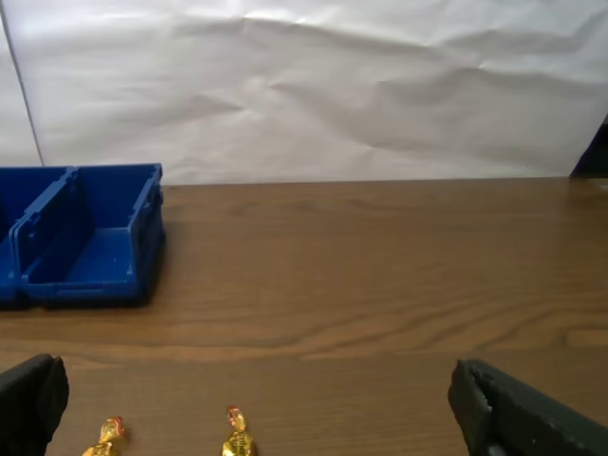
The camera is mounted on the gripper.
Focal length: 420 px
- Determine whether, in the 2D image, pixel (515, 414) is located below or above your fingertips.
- Below
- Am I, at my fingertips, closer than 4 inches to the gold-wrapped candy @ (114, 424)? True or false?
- False
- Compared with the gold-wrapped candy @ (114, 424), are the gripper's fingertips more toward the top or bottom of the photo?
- Top
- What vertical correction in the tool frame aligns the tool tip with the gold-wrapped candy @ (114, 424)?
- Down 6.4 inches
